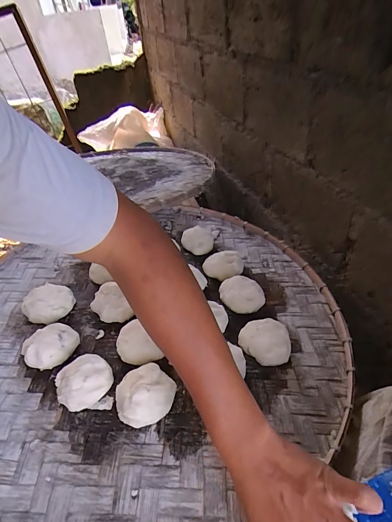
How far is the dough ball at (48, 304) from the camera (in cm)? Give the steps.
Edge pixels: (21, 303), (75, 303)
Real span ≈ 10.2 cm
Span in the image = 75 - 21 = 54 px
Focal length ≈ 310 px
Distance from the camera = focal length · real span / span in the image = 310 · 10.2 / 54 = 58.6 cm
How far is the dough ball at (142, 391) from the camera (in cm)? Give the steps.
Edge pixels: (147, 363), (146, 426)
Real span ≈ 9.0 cm
Span in the image = √((147 - 146)² + (426 - 363)²) = 63 px
Distance from the camera = focal length · real span / span in the image = 310 · 9.0 / 63 = 44.3 cm
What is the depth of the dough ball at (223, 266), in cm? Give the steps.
Edge pixels: (202, 266), (244, 266)
Real span ≈ 9.4 cm
Span in the image = 244 - 202 = 42 px
Distance from the camera = focal length · real span / span in the image = 310 · 9.4 / 42 = 69.4 cm
